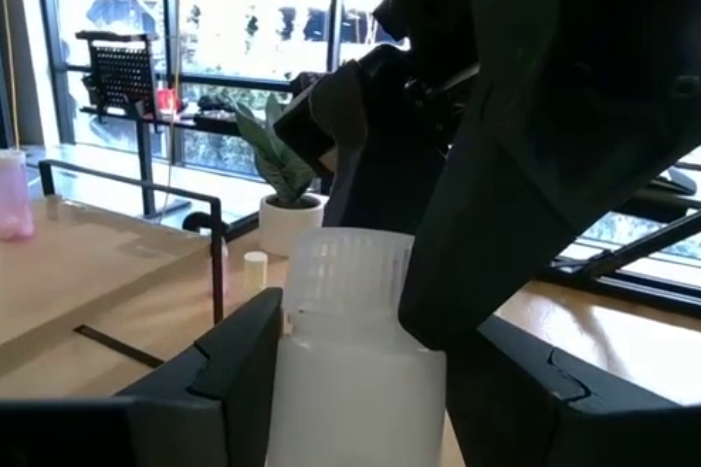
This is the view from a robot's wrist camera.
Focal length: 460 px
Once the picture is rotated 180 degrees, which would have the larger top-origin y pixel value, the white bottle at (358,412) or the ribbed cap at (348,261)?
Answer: the ribbed cap
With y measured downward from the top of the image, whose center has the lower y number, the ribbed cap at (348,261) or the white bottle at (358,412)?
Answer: the ribbed cap
